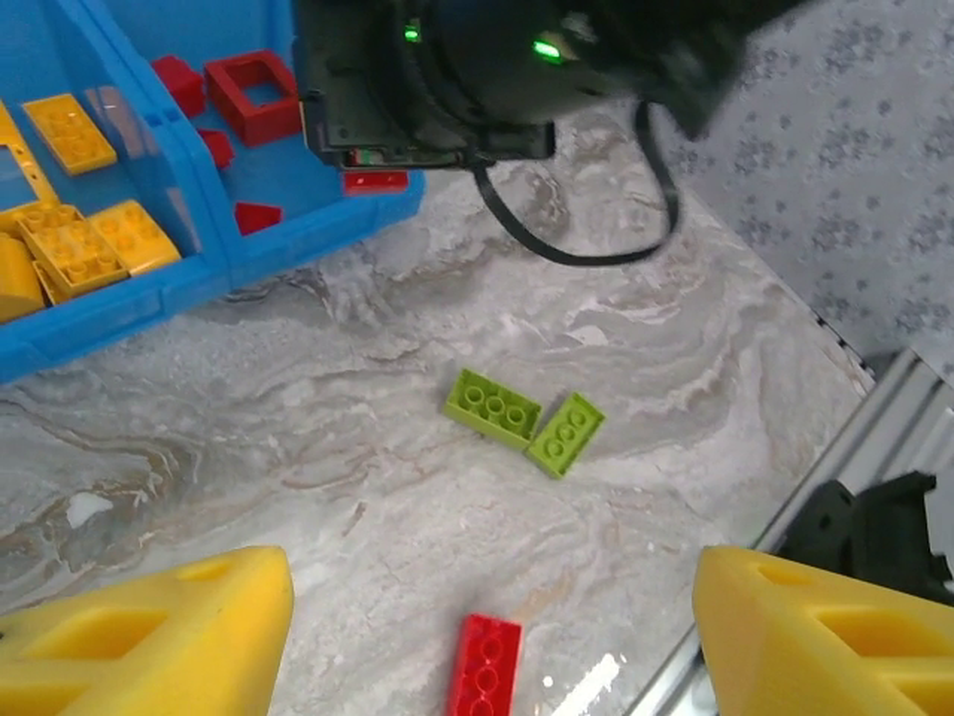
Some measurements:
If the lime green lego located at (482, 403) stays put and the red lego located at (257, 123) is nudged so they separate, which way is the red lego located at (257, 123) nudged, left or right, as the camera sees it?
left
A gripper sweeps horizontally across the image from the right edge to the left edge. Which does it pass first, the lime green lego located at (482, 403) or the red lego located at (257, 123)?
the lime green lego
